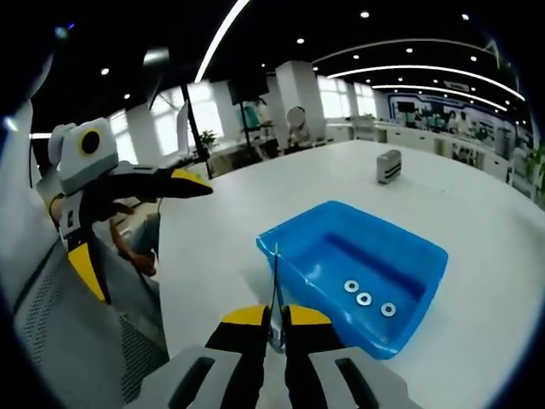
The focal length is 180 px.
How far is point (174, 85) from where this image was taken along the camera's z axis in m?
2.836

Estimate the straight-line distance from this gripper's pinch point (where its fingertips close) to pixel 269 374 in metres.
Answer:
0.069

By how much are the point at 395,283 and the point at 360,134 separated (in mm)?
3050

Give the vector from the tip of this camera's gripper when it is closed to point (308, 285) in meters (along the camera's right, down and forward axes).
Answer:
(0.021, -0.012, 0.003)

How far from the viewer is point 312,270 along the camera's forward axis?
199mm

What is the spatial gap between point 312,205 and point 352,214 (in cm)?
14.0

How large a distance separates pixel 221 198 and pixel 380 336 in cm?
45.0

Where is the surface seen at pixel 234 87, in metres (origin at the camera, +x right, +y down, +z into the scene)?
(-0.433, -1.418, 1.524)

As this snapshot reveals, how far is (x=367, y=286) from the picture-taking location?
16.3cm

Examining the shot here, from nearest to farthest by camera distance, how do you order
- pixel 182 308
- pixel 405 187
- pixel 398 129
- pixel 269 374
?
pixel 269 374, pixel 182 308, pixel 405 187, pixel 398 129

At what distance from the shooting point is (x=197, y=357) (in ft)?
0.152

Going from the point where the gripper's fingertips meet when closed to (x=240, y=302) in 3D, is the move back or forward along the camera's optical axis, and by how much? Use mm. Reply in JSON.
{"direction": "forward", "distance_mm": 54}

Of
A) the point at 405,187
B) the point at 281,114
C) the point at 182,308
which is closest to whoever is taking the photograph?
the point at 182,308

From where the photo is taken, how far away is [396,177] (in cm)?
39.4

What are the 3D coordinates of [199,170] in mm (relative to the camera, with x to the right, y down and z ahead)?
(-267, -172, 586)

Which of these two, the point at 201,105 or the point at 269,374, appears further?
the point at 201,105

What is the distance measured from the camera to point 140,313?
151 mm

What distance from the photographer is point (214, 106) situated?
353.5 centimetres

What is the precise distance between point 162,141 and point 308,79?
3.657 metres

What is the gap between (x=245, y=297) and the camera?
18.5cm

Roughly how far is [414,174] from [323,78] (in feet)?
17.816

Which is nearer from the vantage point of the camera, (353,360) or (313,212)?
(353,360)

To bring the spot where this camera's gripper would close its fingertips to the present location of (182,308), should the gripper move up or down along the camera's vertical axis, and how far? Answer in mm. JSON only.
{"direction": "down", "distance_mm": 46}

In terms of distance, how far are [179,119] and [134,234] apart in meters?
0.674

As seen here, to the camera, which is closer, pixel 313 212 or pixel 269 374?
pixel 269 374

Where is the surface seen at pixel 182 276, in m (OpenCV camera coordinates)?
(-0.133, 0.083, 0.227)

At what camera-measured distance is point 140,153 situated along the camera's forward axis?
3.055 meters
